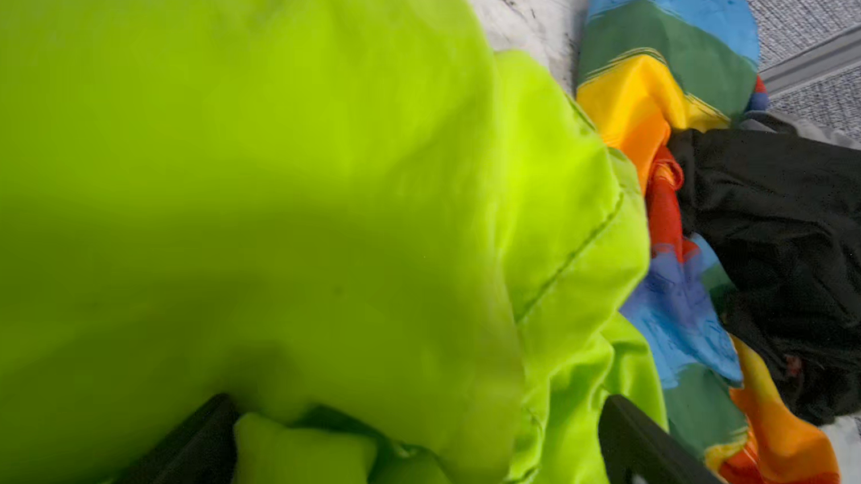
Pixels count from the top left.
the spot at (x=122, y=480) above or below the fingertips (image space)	below
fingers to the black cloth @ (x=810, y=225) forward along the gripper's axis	188 millimetres
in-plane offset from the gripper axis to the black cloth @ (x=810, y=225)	303 millimetres to the right, 61 millimetres down
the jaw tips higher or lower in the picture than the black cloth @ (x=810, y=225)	lower
